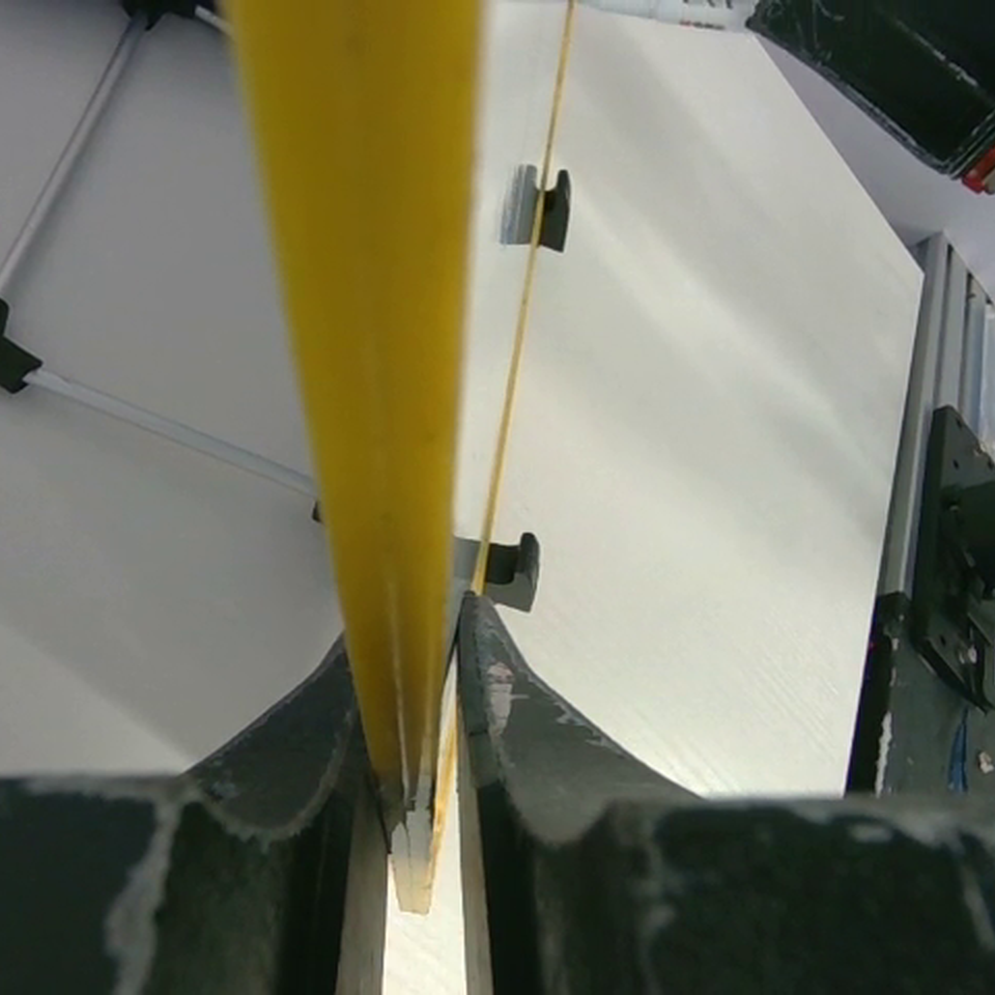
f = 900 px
Quick one: lateral offset from the jaws to the yellow strip at column 357, row 71? -> Left: 0.2 cm.
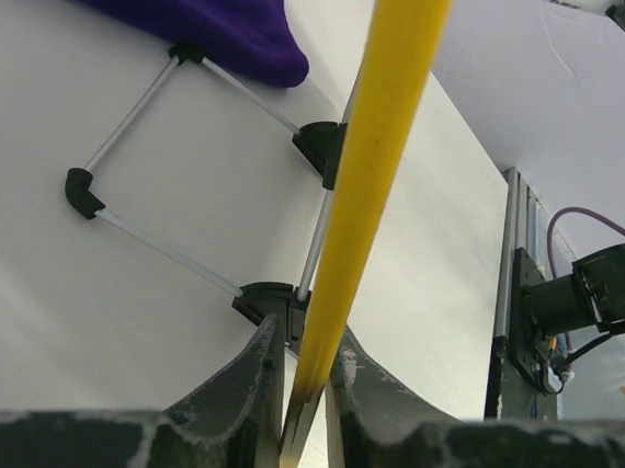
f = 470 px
Quick one: lateral offset from the jaws to the purple cloth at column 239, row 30? -> Left: 4.8 cm.
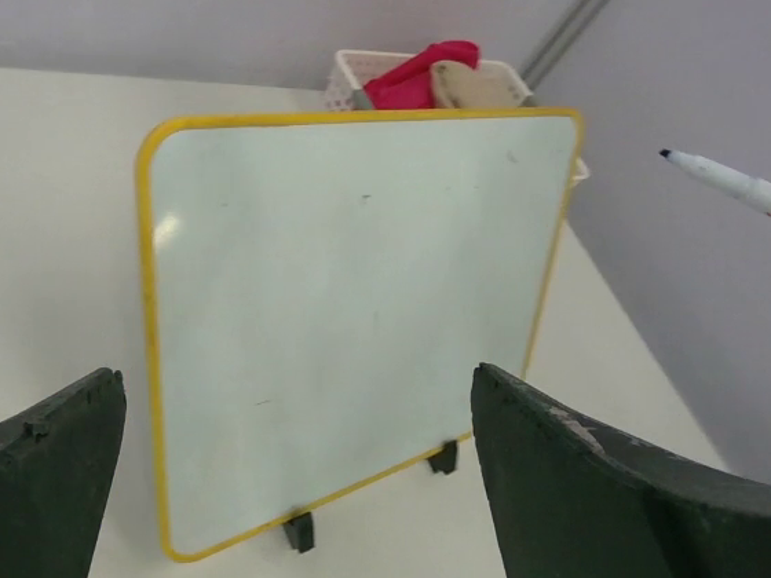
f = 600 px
Quick one: lateral offset from the jaws to the whiteboard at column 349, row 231? -> Right: 3.0 cm.
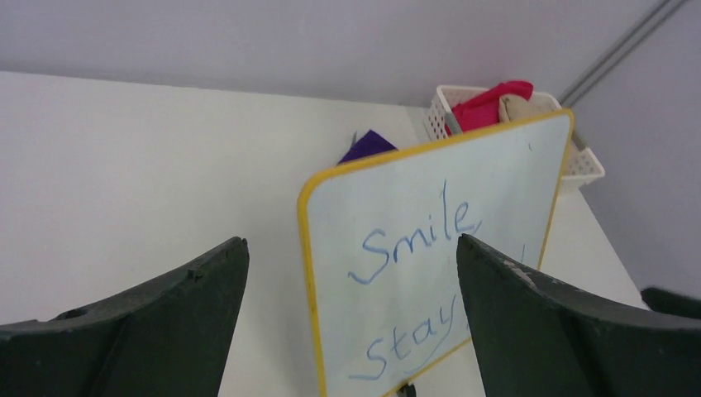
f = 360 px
Quick one: lateral offset from the jaws to the whiteboard at column 390, row 206? -> Right: 3.0 cm.
